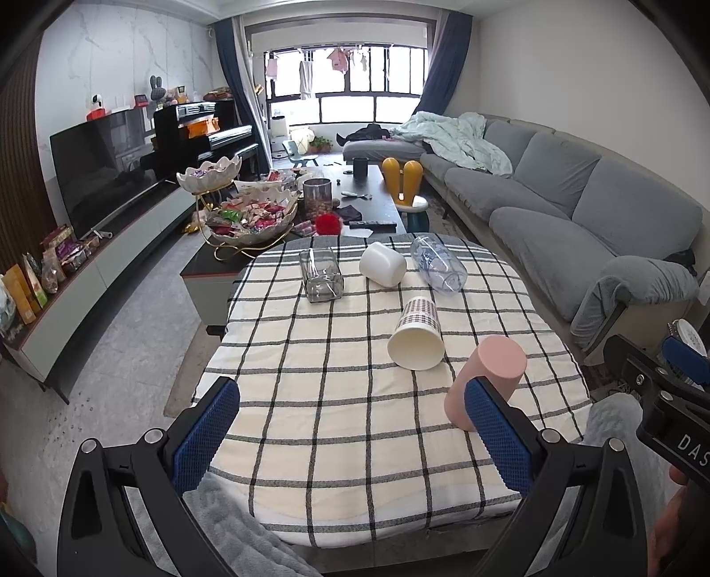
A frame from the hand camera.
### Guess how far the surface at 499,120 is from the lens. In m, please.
1.93

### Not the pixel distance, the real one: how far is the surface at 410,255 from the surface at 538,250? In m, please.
0.64

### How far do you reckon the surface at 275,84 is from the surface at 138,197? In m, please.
3.43

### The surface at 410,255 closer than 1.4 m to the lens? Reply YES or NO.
YES

